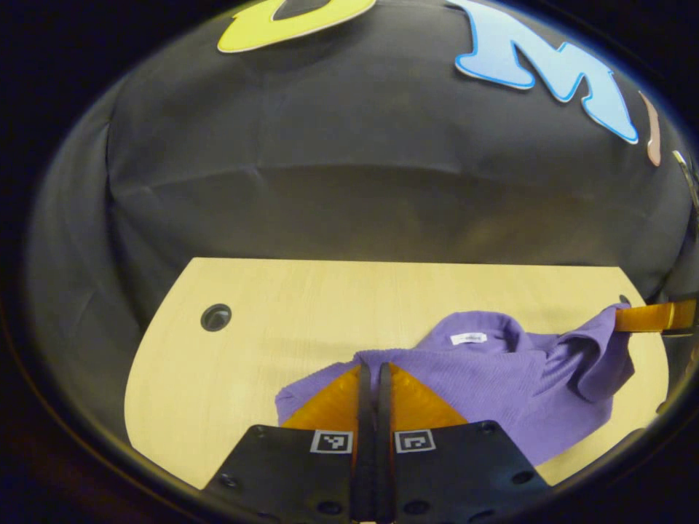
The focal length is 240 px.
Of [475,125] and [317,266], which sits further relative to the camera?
[317,266]

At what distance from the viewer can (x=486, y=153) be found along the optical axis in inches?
9.49

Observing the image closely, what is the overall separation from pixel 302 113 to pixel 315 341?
13.88 inches

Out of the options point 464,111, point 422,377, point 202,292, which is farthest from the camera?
point 202,292

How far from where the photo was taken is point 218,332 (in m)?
0.291

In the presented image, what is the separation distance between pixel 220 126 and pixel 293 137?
0.422 ft

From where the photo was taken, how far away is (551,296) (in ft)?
1.038

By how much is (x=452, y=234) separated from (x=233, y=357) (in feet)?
1.271

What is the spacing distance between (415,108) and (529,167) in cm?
19.4

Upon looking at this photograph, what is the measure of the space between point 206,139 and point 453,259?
0.490 m

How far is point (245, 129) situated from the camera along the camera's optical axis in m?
0.270

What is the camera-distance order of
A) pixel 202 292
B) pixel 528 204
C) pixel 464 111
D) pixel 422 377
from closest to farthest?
pixel 422 377 → pixel 464 111 → pixel 528 204 → pixel 202 292

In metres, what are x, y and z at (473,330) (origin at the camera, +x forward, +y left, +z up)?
(0.262, -0.161, -0.102)

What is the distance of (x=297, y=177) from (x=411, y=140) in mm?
171

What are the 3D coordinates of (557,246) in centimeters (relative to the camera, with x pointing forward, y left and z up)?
(33.7, -42.6, 4.2)

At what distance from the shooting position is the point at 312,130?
0.892 ft

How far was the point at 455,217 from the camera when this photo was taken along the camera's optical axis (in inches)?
12.69

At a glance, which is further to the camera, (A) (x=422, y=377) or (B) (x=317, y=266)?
(B) (x=317, y=266)

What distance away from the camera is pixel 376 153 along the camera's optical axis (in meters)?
0.275

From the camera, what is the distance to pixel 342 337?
0.955 ft

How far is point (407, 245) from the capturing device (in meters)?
0.371

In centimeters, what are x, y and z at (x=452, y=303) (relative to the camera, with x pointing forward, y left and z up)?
(32.7, -15.7, -7.3)

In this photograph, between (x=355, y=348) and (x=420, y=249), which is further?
(x=420, y=249)
